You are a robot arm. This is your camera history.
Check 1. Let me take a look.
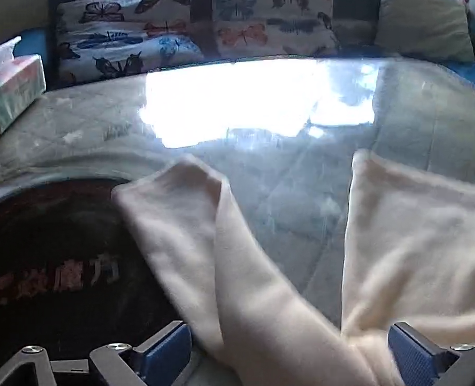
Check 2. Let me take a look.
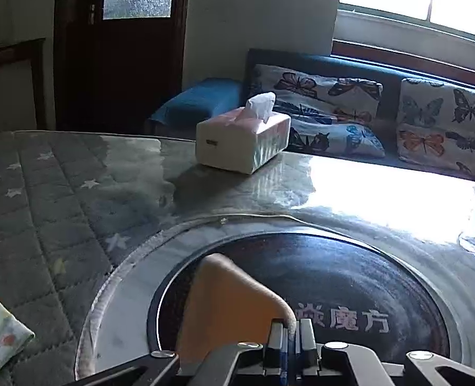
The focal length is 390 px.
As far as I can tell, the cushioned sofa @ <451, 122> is 1625 mm from the camera.
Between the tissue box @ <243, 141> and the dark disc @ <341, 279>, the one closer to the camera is the dark disc.
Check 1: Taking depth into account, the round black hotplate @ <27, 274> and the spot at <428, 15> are 2161 mm apart.
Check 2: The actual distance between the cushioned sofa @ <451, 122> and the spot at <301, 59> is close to 768 mm.
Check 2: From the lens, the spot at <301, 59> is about 1772 mm away.
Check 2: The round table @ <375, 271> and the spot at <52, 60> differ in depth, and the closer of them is the round table @ <375, 271>.
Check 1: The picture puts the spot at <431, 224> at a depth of 250 mm.
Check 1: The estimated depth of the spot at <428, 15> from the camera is 1762 mm.
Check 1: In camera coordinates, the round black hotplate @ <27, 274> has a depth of 228 mm.
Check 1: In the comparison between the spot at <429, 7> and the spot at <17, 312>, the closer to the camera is the spot at <17, 312>.
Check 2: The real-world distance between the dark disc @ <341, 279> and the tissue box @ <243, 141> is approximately 222 mm.
